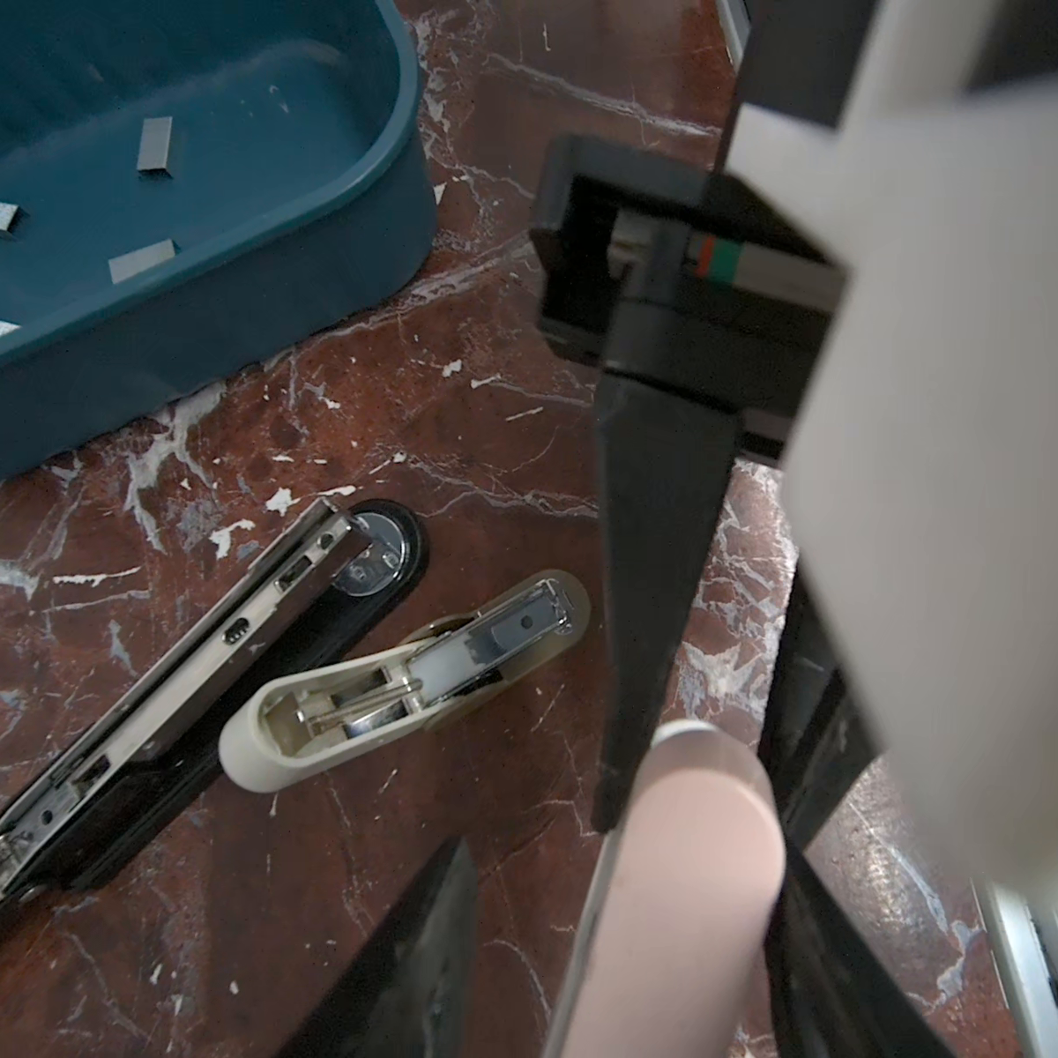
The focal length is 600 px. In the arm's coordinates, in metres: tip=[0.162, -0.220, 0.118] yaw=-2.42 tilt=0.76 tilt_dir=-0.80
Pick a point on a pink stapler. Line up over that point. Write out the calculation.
Pink stapler: at (688, 871)
Going straight down, the gripper lands at: (611, 869)
Error right in the picture ≈ 0.011 m
Error up in the picture ≈ 0.004 m
Picture right, in the arm's axes = (cos(yaw), sin(yaw)) = (cos(-2.42), sin(-2.42)) = (-0.751, -0.661)
Picture up, in the arm's axes = (-sin(yaw), cos(yaw)) = (0.661, -0.751)
Move = error right × picture right + error up × picture up = 0.011 × (-0.751, -0.661) + 0.004 × (0.661, -0.751) = (-0.006, -0.010) m
New position = tip + move = (0.162, -0.220) + (-0.006, -0.010) = (0.156, -0.230) m
Distance to move = √((-0.006)² + (-0.010)²) = 0.012 m
Lined up to begin with (within 0.02 m)? 0.012 < 0.02, so yes
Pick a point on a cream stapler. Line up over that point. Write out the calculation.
Cream stapler: at (404, 677)
Going straight down, the gripper lands at: (611, 869)
Error right in the picture ≈ -0.069 m
Error up in the picture ≈ 0.033 m
Picture right, in the arm's axes = (cos(yaw), sin(yaw)) = (cos(-2.42), sin(-2.42)) = (-0.751, -0.661)
Picture up, in the arm's axes = (-sin(yaw), cos(yaw)) = (0.661, -0.751)
Move = error right × picture right + error up × picture up = -0.069 × (-0.751, -0.661) + 0.033 × (0.661, -0.751) = (0.074, 0.021) m
New position = tip + move = (0.162, -0.220) + (0.074, 0.021) = (0.236, -0.199) m
Distance to move = √(0.074² + 0.021²) = 0.077 m
Lined up to begin with (within 0.02 m)? 0.077 ≥ 0.02, so no
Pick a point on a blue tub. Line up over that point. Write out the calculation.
Blue tub: at (185, 367)
Going straight down, the gripper lands at: (611, 869)
Error right in the picture ≈ -0.160 m
Error up in the picture ≈ 0.137 m
Picture right, in the arm's axes = (cos(yaw), sin(yaw)) = (cos(-2.42), sin(-2.42)) = (-0.751, -0.661)
Picture up, in the arm's axes = (-sin(yaw), cos(yaw)) = (0.661, -0.751)
Move = error right × picture right + error up × picture up = -0.160 × (-0.751, -0.661) + 0.137 × (0.661, -0.751) = (0.211, 0.003) m
New position = tip + move = (0.162, -0.220) + (0.211, 0.003) = (0.373, -0.217) m
Distance to move = √(0.211² + 0.003²) = 0.211 m
Lined up to begin with (within 0.02 m)? 0.211 ≥ 0.02, so no
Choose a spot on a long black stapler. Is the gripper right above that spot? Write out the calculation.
Long black stapler: at (139, 733)
Going straight down, the gripper lands at: (611, 869)
Error right in the picture ≈ -0.148 m
Error up in the picture ≈ 0.017 m
Picture right, in the arm's axes = (cos(yaw), sin(yaw)) = (cos(-2.42), sin(-2.42)) = (-0.751, -0.661)
Picture up, in the arm's axes = (-sin(yaw), cos(yaw)) = (0.661, -0.751)
Move = error right × picture right + error up × picture up = -0.148 × (-0.751, -0.661) + 0.017 × (0.661, -0.751) = (0.122, 0.085) m
New position = tip + move = (0.162, -0.220) + (0.122, 0.085) = (0.284, -0.135) m
Distance to move = √(0.122² + 0.085²) = 0.149 m
Lined up (within 0.02 m)? 0.149 ≥ 0.02, so no
